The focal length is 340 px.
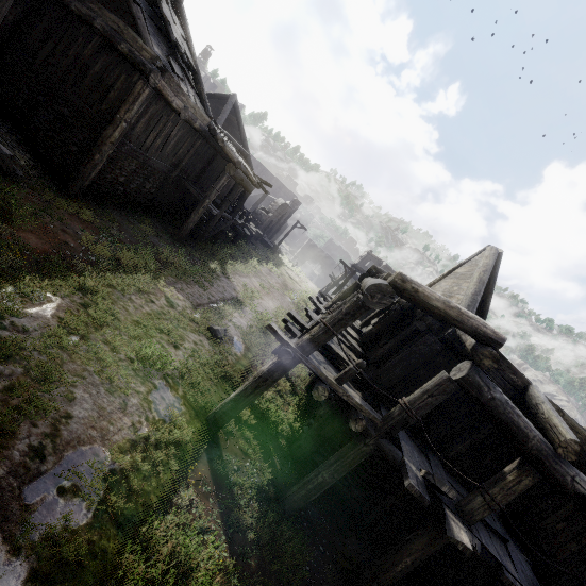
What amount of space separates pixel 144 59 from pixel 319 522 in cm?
1468

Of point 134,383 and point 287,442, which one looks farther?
point 287,442

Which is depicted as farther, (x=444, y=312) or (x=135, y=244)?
(x=135, y=244)

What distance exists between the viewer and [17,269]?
23.4 ft

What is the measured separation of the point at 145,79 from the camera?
11.5m

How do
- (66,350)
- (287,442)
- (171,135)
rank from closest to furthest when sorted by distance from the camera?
1. (66,350)
2. (287,442)
3. (171,135)

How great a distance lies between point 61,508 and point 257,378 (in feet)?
13.1

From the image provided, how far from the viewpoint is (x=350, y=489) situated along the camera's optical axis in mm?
9082

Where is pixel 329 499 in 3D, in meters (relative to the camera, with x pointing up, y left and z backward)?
(-5.53, -0.98, -8.99)

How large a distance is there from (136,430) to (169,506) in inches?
54.0

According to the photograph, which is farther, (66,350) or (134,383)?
(134,383)

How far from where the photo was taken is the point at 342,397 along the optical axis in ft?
22.8

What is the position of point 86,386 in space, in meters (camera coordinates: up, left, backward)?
(-1.63, 3.56, -5.85)

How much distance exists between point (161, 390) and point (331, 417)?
14.8 ft

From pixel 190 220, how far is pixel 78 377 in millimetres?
12093

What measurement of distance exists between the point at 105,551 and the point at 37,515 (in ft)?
3.07

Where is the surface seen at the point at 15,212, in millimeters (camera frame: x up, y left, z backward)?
(1977, 6819, -8419)

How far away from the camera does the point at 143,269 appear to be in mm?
11167

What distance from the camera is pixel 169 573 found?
4.33m

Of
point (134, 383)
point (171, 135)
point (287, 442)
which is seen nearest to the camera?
point (134, 383)

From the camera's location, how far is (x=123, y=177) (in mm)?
13877

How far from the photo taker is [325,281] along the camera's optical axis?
59.5 meters

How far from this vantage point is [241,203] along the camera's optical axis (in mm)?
21202
